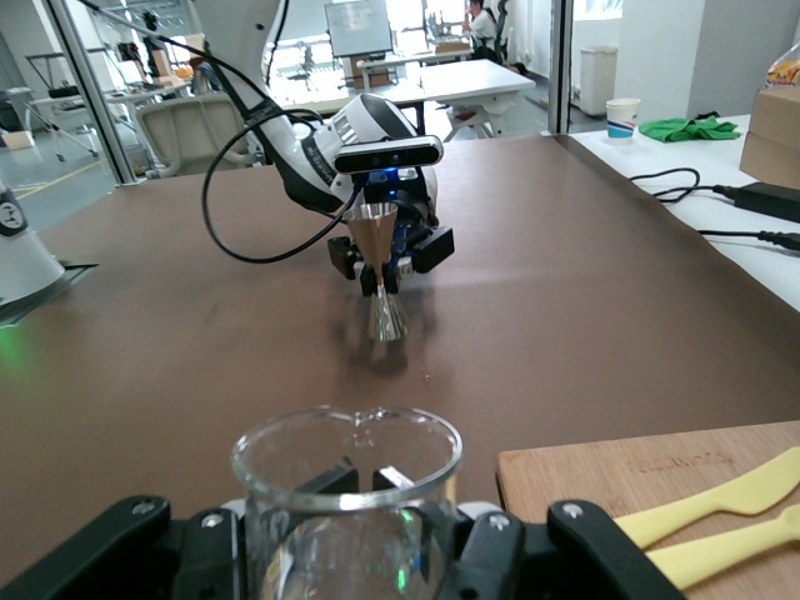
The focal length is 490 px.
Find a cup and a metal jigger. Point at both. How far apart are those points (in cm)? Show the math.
Cup: at (320, 505), depth: about 10.5 cm
Metal jigger: at (370, 221), depth: about 41.3 cm
Offset across the image: about 11.3 cm
Depth offset = 41.3 - 10.5 = 30.8 cm
Total distance = sqrt(offset across the image^2 + depth offset^2) = sqrt(11.3^2 + 30.8^2) = 32.8 cm
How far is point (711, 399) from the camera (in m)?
0.391
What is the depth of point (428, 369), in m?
0.467
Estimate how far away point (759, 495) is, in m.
0.288
